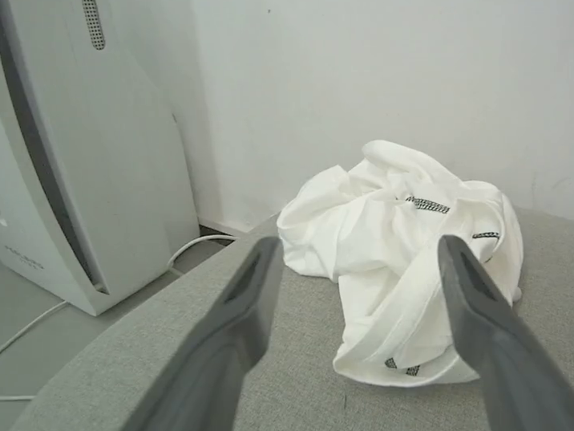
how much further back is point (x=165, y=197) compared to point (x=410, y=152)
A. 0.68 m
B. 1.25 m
A. 0.68 m
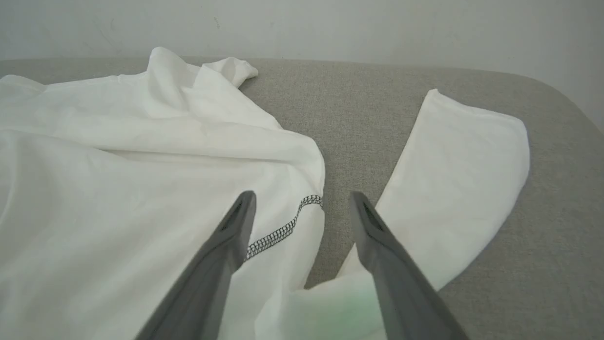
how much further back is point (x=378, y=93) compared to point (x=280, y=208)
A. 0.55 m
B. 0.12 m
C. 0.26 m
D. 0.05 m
B. 0.12 m
